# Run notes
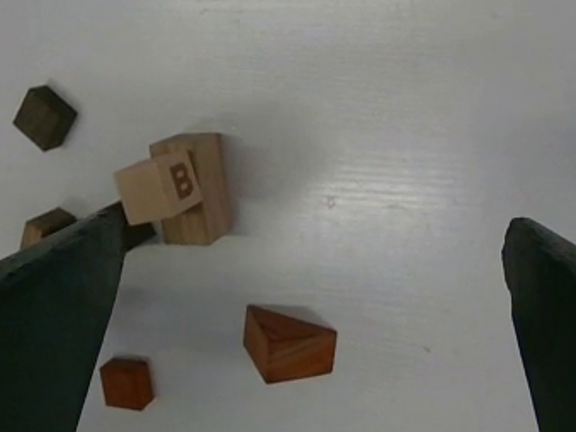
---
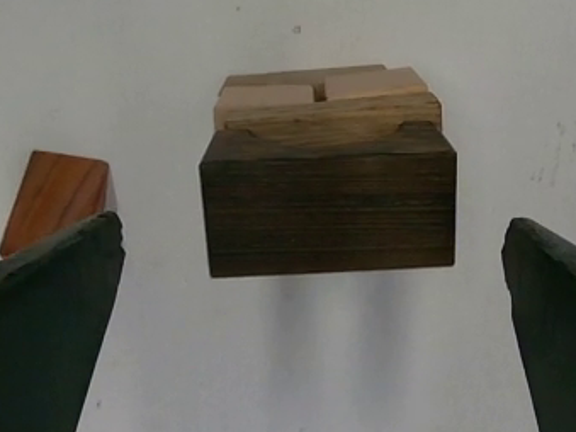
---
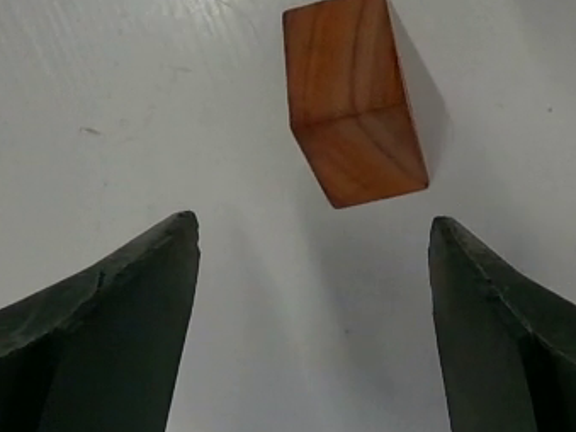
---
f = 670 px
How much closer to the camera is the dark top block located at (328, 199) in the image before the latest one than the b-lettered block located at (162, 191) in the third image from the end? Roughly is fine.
19 cm
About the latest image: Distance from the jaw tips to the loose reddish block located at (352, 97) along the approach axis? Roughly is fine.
3 cm
